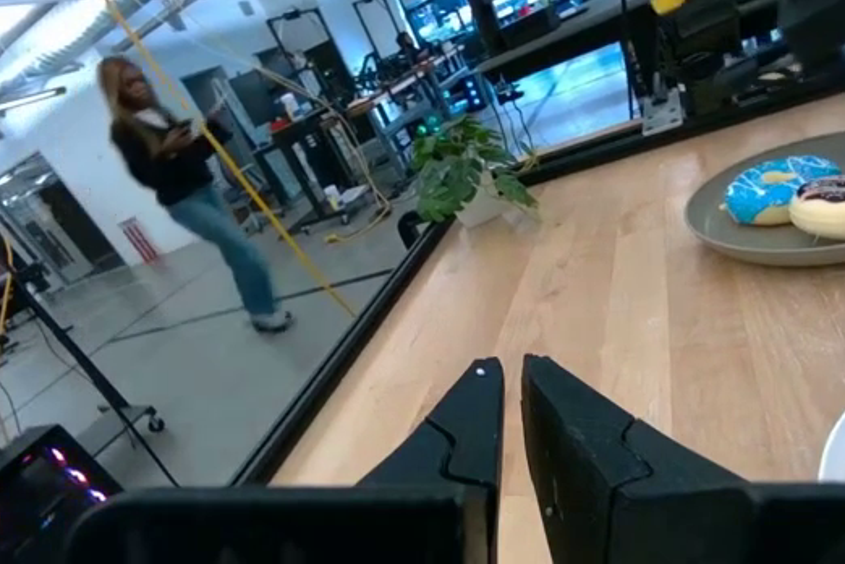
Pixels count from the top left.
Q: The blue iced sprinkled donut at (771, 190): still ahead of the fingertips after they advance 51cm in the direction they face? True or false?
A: false
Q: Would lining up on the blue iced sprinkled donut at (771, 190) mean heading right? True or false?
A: true
